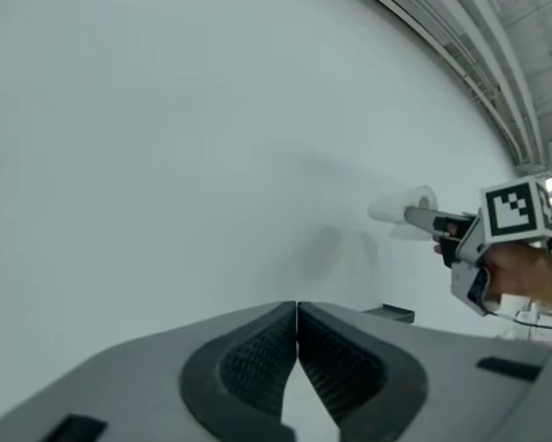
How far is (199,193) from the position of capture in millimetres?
313

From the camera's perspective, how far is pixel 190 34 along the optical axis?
0.327m

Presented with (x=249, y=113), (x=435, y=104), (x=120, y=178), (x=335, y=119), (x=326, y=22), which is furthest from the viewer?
(x=435, y=104)

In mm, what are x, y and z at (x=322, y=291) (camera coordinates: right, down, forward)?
(85, 134, 369)

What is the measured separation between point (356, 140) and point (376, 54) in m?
0.493

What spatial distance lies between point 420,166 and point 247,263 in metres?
0.611

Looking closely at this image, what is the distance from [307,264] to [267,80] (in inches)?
15.53

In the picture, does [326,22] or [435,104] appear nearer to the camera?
[326,22]

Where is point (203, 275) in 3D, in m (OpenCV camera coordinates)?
(-0.110, 0.084, 0.302)

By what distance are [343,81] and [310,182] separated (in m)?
0.347

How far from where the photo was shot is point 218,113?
336mm

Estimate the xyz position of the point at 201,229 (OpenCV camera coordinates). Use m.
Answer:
(-0.115, 0.015, 0.308)

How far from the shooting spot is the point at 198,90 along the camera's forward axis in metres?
0.326

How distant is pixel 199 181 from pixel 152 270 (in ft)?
0.503

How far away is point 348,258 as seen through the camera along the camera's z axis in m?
0.398

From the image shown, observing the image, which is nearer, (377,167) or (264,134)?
(264,134)

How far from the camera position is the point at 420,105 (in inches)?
24.86

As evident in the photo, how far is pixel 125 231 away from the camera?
268 millimetres

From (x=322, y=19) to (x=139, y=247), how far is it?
33.23 inches

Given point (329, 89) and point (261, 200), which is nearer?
point (261, 200)

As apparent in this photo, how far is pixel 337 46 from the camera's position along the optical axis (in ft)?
1.608

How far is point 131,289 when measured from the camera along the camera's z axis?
26.2cm

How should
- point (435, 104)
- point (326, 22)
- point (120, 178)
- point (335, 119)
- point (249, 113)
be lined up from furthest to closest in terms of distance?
point (435, 104) > point (326, 22) > point (335, 119) > point (249, 113) > point (120, 178)
